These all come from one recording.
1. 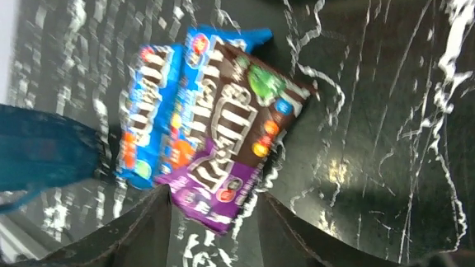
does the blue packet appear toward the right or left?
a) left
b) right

a)

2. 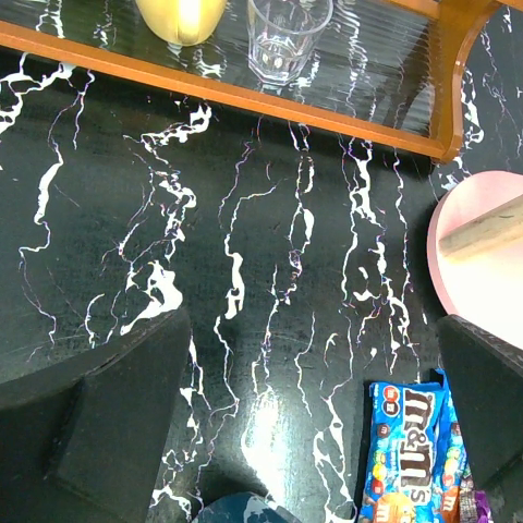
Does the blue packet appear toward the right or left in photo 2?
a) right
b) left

a)

